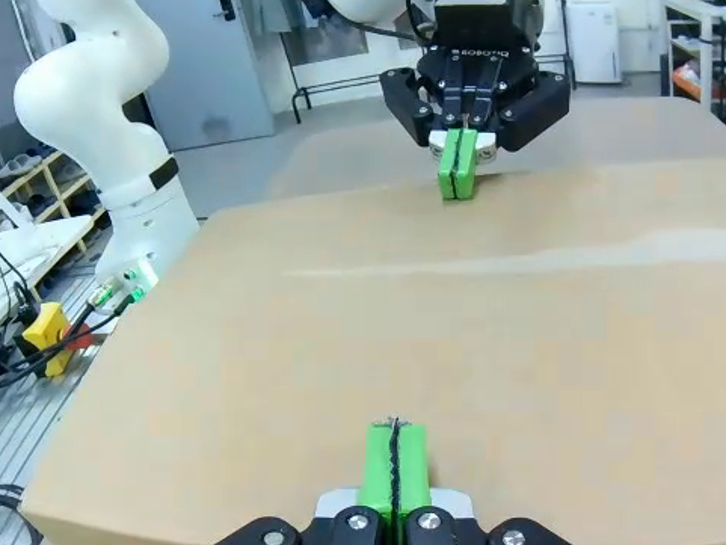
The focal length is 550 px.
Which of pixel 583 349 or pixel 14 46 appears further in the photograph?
pixel 14 46

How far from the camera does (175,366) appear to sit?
0.230 metres

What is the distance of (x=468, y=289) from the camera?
229 millimetres

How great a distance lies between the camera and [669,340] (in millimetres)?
176

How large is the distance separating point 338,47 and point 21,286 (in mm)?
3566

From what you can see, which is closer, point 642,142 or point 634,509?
point 634,509

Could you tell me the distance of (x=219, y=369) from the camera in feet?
0.728

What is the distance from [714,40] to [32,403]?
289.3 centimetres

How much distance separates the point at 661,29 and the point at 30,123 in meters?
3.664

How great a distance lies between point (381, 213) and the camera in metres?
0.306

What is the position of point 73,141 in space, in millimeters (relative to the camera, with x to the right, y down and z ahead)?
(-341, -159, 571)

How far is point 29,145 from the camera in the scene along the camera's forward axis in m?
2.861

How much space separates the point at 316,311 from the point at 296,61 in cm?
415.8

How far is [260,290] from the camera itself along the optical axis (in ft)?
0.869

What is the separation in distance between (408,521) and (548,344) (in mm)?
109

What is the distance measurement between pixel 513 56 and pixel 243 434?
284 millimetres

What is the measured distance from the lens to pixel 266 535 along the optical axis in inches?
3.79

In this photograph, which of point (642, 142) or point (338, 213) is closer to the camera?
point (338, 213)

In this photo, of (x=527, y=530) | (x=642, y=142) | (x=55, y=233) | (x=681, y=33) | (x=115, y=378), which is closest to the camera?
(x=527, y=530)

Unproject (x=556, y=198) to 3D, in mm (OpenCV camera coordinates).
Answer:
(103, -40, 277)

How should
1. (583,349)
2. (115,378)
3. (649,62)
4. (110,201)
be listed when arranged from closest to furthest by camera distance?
1. (583,349)
2. (115,378)
3. (110,201)
4. (649,62)

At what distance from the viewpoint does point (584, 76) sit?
11.256ft

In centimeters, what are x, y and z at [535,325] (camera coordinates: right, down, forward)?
(6.6, 2.0, 20.1)
